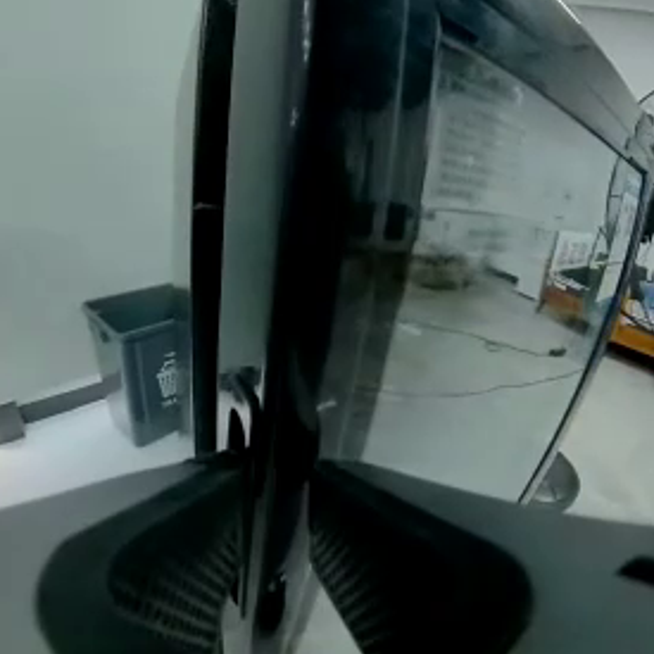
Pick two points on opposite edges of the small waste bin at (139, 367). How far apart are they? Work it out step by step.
Real size ≈ 30.6 cm
Edges: (134, 292), (166, 434)
Size in the image = √((166 - 134)² + (434 - 292)²) = 146 px
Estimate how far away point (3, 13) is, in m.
0.38
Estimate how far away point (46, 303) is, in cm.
60.2
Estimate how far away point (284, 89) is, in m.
0.08
